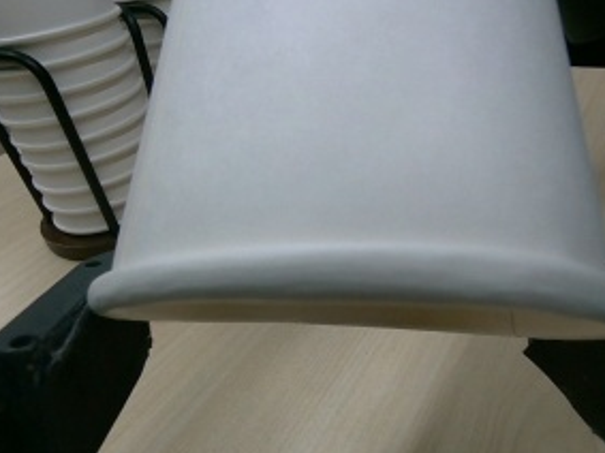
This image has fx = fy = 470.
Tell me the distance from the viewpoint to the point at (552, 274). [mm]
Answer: 50 millimetres
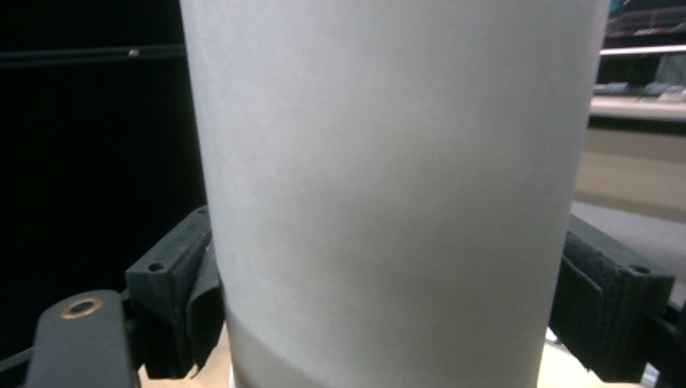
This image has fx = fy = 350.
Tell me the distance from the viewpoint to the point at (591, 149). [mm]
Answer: 1405 millimetres
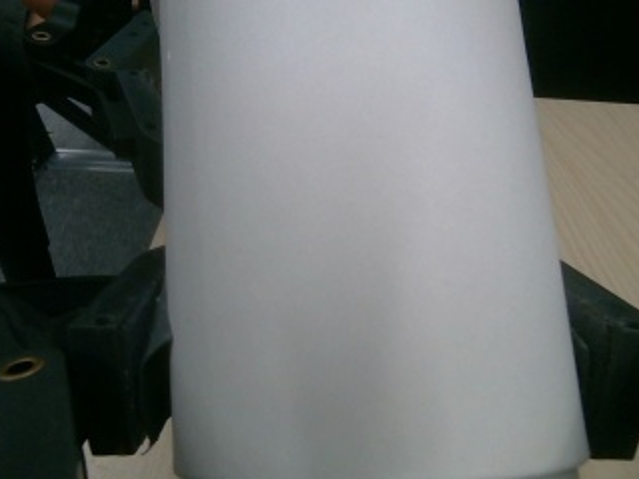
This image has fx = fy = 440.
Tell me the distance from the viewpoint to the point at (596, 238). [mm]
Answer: 320 millimetres
